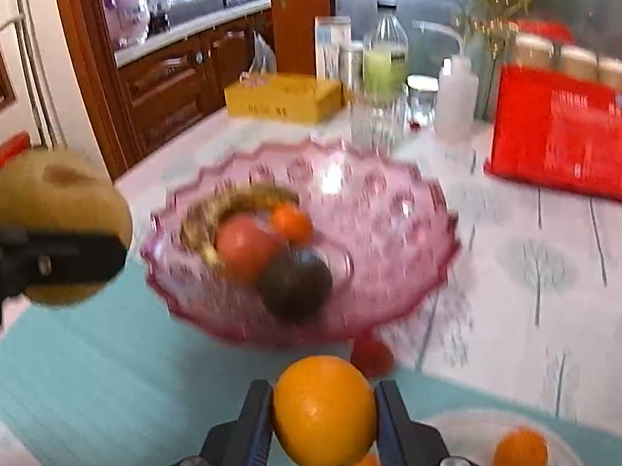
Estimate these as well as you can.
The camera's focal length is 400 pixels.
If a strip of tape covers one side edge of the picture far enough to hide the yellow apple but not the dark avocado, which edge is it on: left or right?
left

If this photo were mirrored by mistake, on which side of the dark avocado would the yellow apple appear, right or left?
right

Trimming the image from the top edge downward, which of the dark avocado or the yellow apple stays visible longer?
the dark avocado

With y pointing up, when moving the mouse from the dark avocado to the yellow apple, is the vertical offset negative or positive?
positive

